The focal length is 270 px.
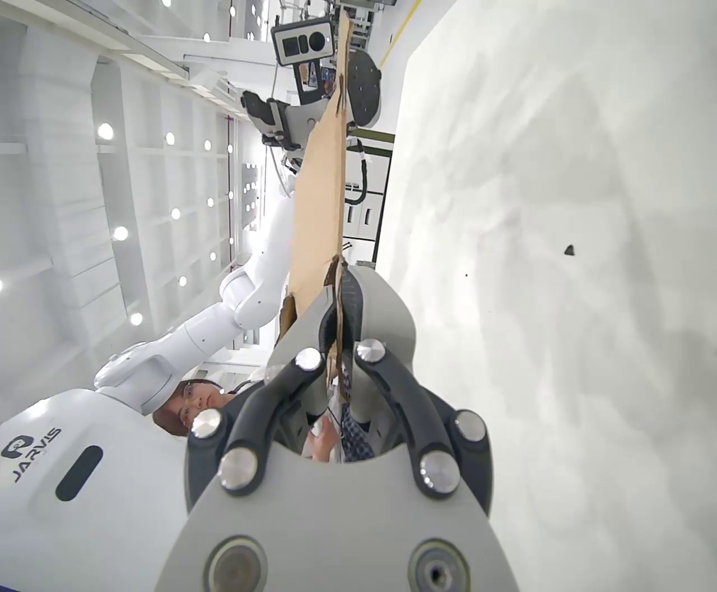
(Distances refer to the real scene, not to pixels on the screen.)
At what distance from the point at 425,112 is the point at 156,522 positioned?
70.1cm

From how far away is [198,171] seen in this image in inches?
217.70

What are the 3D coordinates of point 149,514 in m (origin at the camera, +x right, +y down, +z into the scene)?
(-0.250, 0.286, 0.299)

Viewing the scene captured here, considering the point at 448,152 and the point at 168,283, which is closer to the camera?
the point at 448,152

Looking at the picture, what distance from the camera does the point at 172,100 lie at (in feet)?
14.955

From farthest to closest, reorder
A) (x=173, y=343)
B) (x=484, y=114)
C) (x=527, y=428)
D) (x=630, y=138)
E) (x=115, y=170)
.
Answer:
(x=115, y=170) → (x=173, y=343) → (x=484, y=114) → (x=527, y=428) → (x=630, y=138)

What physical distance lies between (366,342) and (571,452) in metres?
0.180

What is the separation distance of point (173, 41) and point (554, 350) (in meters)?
5.969

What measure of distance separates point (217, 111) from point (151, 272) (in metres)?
3.901

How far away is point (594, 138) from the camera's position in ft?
0.516

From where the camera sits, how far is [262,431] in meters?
0.063

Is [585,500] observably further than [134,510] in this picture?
No

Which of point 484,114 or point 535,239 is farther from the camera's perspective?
point 484,114

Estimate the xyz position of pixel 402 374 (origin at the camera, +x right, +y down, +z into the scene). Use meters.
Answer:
(0.015, 0.027, 0.078)

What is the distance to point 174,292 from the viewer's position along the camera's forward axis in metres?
5.269

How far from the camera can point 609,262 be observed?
14.7 cm

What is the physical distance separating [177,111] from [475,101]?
630.4cm

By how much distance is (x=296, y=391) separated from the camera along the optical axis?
0.076 m

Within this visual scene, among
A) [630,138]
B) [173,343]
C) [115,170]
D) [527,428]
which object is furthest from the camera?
[115,170]

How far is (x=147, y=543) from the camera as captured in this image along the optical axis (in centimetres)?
27.8

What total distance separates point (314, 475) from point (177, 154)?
634.6cm

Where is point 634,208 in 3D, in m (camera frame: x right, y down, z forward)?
(0.156, -0.041, 0.134)

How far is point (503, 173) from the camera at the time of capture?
9.70 inches
